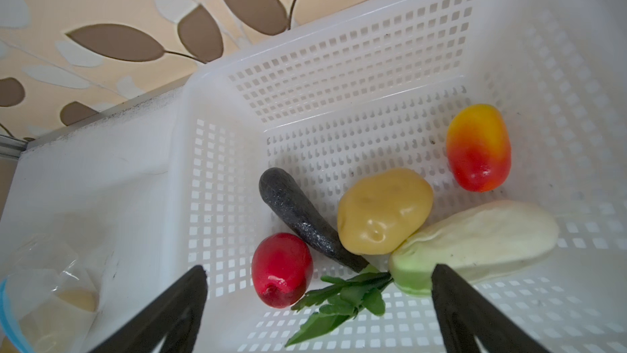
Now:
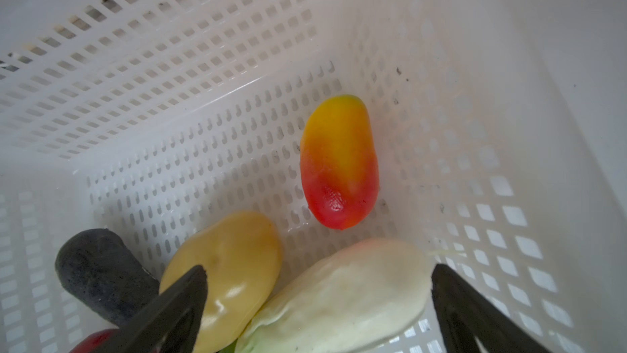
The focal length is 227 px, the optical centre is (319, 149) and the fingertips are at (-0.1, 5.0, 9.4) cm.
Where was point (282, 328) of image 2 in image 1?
[437, 242]
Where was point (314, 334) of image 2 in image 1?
[466, 248]
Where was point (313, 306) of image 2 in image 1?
[463, 231]
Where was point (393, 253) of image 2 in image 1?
[528, 205]
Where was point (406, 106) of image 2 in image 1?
[529, 117]
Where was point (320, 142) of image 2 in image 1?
[473, 127]
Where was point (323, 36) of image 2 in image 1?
[462, 68]
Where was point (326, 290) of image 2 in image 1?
[473, 223]
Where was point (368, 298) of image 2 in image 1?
[511, 229]
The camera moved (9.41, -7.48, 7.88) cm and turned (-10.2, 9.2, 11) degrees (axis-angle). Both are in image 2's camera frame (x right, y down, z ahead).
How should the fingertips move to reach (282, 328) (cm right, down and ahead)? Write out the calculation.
Match in image 1: (437, 242)
Lens distortion: small
Without the rotation = (437, 242) rotated by (10.2, -9.2, -11) degrees = (400, 175)
Disparity in y = 175 − 328 = -153 px
Pixels from centre = 175 − 149 = 26 px
Depth = (focal length × move down − pixels from centre × move ahead) / disparity = (227 × (-7.48) − 26 × 7.88) / (-153) = (-1697.96 − 204.88) / (-153) = -1902.84 / (-153) = 12.4 cm
Right of the camera ≈ -2.1 cm
Down from the camera ≈ 9.2 cm
Offset = (right, down, depth) − fingertips = (-2.1, 9.2, 12.4) − (-0.1, 5.0, 9.4) = (-2.0, 4.2, 3.0) cm
Would the fingertips close on that exact spot? no
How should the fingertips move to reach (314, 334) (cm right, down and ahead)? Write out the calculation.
Match in image 1: (466, 248)
Lens distortion: small
Without the rotation = (466, 248) rotated by (10.2, -9.2, -11) degrees = (424, 175)
Disparity in y = 175 − 334 = -159 px
Pixels from centre = 175 − 149 = 26 px
Depth = (focal length × move down − pixels from centre × move ahead) / disparity = (227 × (-7.48) − 26 × 7.88) / (-159) = (-1697.96 − 204.88) / (-159) = -1902.84 / (-159) = 12.0 cm
Right of the camera ≈ -0.3 cm
Down from the camera ≈ 9.2 cm
Offset = (right, down, depth) − fingertips = (-0.3, 9.2, 12.0) − (-0.1, 5.0, 9.4) = (-0.2, 4.2, 2.6) cm
Would the fingertips close on that exact spot? no
